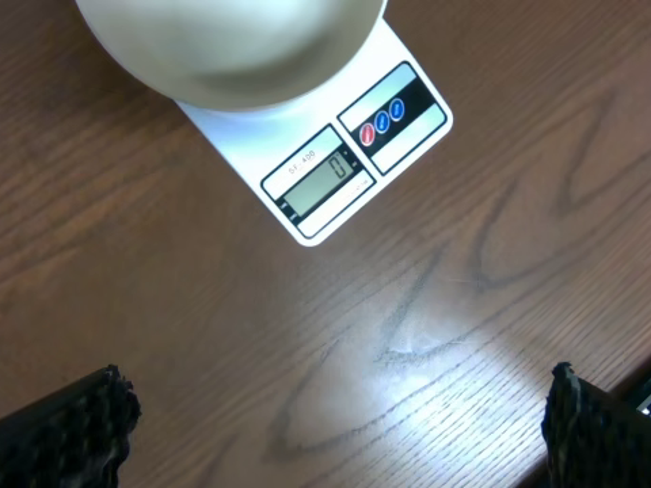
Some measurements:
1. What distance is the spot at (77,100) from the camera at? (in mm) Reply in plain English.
The spot at (77,100) appears at a camera distance of 323 millimetres.
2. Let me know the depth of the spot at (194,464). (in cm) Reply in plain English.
Along the camera's viewing axis, the spot at (194,464) is 34.1 centimetres out.
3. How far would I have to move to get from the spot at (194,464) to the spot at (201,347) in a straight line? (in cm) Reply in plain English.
The estimated distance from the spot at (201,347) to the spot at (194,464) is 9.1 centimetres.
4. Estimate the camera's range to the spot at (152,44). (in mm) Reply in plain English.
The spot at (152,44) has a depth from the camera of 273 millimetres.
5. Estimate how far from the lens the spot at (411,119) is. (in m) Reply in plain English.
From the lens, the spot at (411,119) is about 0.325 metres away.
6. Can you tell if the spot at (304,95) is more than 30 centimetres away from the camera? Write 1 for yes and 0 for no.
0
